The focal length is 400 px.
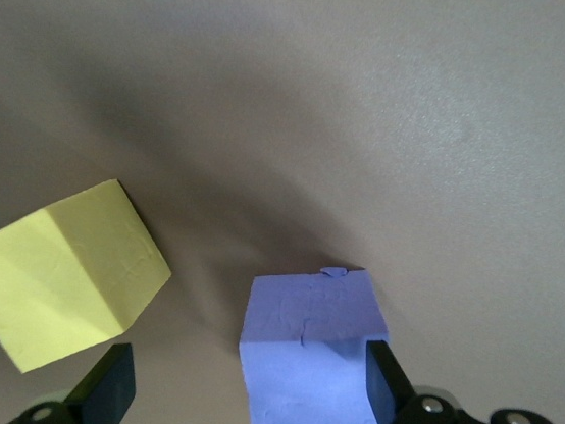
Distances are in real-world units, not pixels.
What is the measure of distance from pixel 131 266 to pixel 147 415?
0.122 metres

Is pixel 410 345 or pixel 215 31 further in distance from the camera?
pixel 410 345

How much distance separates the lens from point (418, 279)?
208 millimetres

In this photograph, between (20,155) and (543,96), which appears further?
(20,155)

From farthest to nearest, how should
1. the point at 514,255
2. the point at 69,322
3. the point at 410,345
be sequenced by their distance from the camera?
the point at 410,345
the point at 514,255
the point at 69,322

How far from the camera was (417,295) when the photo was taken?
0.692ft

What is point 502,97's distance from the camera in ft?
0.585

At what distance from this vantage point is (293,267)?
0.699ft

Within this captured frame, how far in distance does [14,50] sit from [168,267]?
13.5 cm

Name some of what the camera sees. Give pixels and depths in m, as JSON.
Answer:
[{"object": "purple-blue cube", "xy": [311, 350], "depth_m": 0.153}]

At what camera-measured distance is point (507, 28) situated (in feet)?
0.557

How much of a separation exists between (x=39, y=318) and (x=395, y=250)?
16.8 centimetres

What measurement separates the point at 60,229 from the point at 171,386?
134 millimetres

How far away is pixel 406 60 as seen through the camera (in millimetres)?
177

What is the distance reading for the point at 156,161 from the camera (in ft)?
0.666

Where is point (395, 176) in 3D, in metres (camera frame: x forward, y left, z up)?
(0.194, -0.055, 0.017)

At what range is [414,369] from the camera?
22.5 cm

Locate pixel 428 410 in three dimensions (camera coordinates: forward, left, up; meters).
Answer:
(0.103, -0.038, -0.051)
